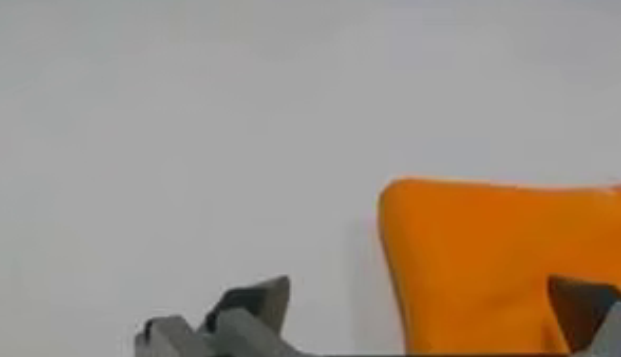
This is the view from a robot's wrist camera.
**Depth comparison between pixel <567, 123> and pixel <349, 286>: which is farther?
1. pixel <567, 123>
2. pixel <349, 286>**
1. pixel <567, 123>

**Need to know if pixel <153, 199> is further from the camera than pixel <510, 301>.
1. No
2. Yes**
2. Yes

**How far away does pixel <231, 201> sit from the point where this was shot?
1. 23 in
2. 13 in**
2. 13 in

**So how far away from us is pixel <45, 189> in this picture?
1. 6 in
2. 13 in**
2. 13 in

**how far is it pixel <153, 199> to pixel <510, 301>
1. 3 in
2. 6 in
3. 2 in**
2. 6 in

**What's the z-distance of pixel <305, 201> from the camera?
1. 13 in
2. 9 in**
1. 13 in

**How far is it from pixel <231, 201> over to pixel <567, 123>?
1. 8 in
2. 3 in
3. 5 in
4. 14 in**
1. 8 in

